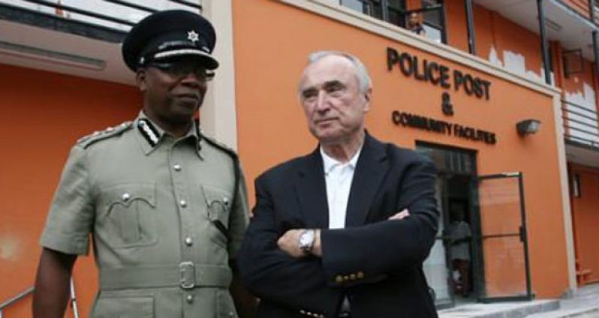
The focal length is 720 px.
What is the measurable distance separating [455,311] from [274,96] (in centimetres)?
424

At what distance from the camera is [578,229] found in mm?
17203

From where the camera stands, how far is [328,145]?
2223 millimetres

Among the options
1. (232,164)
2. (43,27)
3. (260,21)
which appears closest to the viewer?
(232,164)

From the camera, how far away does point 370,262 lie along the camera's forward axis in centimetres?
192

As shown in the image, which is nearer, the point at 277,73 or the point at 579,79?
the point at 277,73

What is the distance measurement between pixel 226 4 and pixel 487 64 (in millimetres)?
5806

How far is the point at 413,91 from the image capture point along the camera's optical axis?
9.84 m

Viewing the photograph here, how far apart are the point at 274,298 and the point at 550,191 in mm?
11930

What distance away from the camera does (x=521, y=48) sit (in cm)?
1619

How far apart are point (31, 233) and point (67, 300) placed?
4.82 meters

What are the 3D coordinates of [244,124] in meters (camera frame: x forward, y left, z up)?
(7.12, 0.54, 0.34)

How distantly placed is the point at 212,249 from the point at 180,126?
0.39 m

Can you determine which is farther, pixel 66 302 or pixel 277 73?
pixel 277 73

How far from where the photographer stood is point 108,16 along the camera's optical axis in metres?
6.36

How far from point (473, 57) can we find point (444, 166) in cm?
197

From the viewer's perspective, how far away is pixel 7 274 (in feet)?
20.8

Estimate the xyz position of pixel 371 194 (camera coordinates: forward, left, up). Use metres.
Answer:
(2.09, -0.21, -0.10)

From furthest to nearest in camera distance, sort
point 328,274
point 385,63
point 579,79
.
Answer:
point 579,79 > point 385,63 > point 328,274

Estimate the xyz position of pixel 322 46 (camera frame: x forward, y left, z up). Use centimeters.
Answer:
(834, -26, 131)

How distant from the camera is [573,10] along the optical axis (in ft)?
53.2

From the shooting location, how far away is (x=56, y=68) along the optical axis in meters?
6.73

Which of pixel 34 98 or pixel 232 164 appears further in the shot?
pixel 34 98
